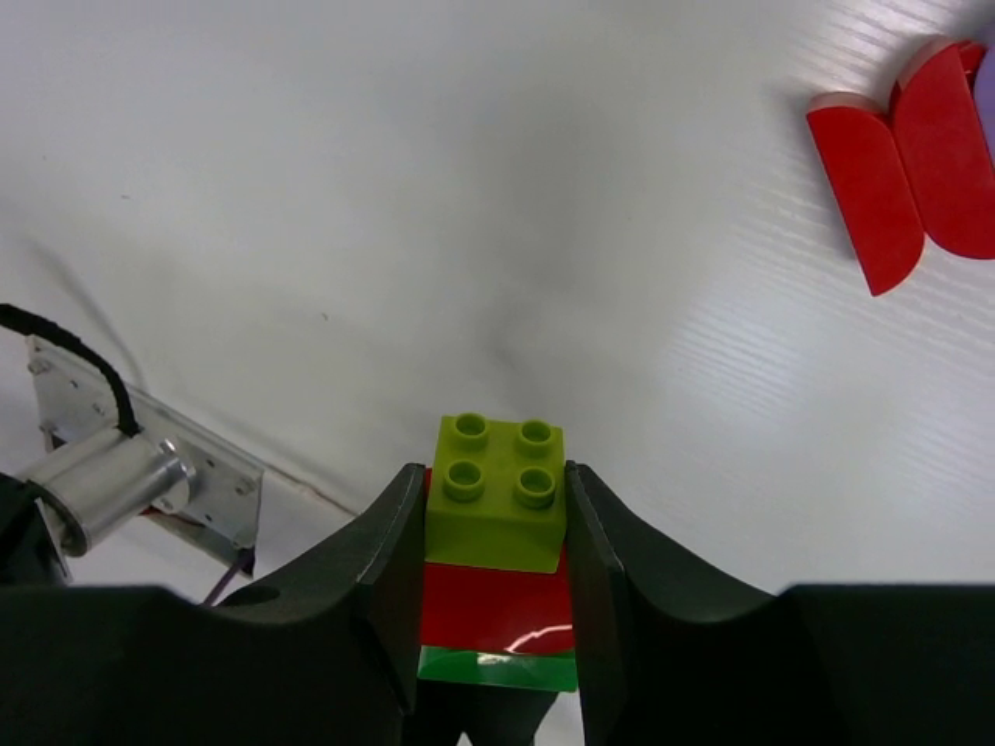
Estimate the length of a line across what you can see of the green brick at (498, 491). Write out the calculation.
True size ≈ 3.7 cm
Endpoints: (491, 567), (505, 423)
Size in pixels = √((505 − 491)² + (567 − 423)²) = 145 px
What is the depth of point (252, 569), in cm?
47.9
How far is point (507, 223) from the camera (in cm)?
26.5
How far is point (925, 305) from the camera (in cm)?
22.1
